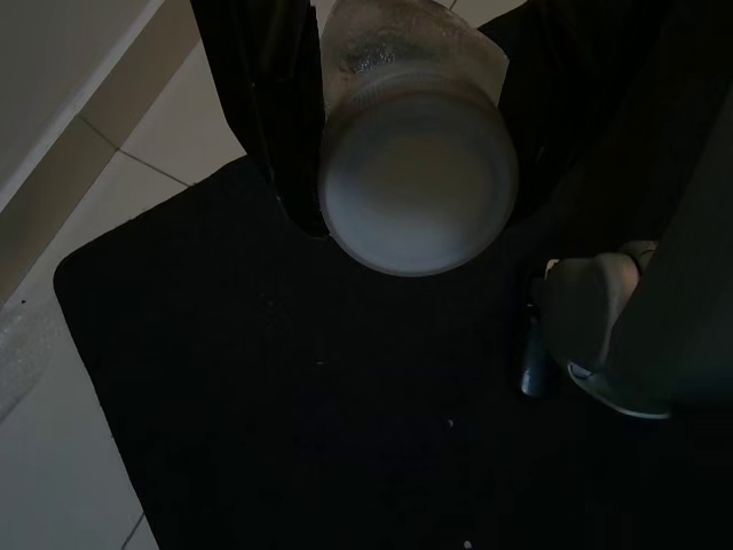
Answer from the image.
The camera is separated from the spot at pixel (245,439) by 21.7in.
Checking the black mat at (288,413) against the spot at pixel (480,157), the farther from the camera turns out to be the black mat at (288,413).
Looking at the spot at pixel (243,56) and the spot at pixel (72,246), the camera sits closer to the spot at pixel (243,56).
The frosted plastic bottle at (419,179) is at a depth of 3.0in.
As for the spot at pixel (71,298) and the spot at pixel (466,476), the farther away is the spot at pixel (71,298).
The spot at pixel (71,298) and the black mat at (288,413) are 14.3in apart.
